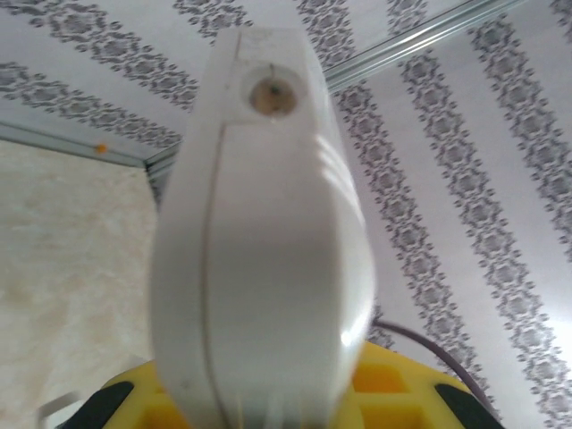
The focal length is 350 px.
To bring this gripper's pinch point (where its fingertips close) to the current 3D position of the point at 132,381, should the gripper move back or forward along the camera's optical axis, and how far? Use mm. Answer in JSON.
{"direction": "back", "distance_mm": 30}

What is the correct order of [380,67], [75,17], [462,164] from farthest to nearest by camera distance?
[380,67]
[462,164]
[75,17]

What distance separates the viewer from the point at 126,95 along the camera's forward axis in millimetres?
569

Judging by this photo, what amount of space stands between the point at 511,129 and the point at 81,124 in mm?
763

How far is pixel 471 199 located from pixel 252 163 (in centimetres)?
70.0

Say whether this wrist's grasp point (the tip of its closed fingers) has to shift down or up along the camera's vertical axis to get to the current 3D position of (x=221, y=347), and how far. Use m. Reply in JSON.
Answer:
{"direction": "up", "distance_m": 0.017}

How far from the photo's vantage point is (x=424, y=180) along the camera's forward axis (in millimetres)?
676

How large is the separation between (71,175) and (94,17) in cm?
27.5

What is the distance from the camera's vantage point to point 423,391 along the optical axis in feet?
0.200

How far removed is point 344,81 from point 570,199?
18.10 inches

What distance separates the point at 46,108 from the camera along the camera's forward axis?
1.726ft

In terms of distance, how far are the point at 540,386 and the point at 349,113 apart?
613 mm

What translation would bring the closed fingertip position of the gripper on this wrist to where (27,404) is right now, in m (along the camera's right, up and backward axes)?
(-0.292, -0.181, -0.307)

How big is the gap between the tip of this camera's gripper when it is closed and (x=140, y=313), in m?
0.593

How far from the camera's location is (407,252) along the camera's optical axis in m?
0.684

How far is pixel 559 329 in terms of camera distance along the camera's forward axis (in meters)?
0.605

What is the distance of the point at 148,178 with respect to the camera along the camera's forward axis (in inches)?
33.13

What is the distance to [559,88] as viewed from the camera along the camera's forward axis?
60.9 centimetres

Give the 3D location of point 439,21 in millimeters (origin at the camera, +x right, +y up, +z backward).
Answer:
(297, 364, -648)

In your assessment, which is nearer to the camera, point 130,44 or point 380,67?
point 130,44

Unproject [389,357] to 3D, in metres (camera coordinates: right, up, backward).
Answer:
(0.023, -0.029, -0.073)

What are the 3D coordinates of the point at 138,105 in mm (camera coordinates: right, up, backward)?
(-245, 195, -607)

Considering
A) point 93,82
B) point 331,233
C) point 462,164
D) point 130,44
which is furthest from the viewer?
point 462,164

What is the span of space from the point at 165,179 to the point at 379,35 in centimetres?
54.9

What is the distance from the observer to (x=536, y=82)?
0.619 meters

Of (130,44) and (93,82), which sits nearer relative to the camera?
(130,44)

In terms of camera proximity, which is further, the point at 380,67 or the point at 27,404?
the point at 380,67
